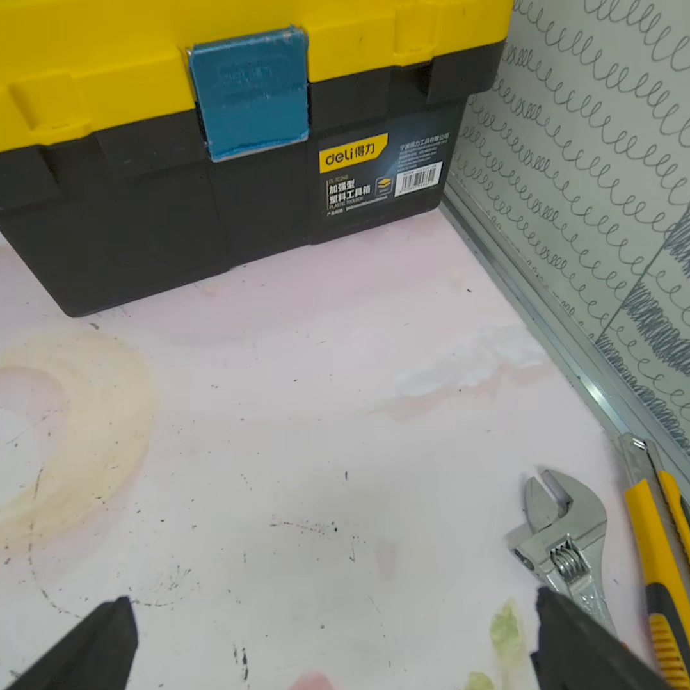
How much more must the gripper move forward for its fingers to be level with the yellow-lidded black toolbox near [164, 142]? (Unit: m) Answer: About 0.211 m
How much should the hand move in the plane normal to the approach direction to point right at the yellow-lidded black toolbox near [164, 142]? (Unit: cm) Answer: Left: 9.5 cm, up: 8.9 cm
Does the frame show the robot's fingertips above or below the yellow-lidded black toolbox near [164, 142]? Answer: Below
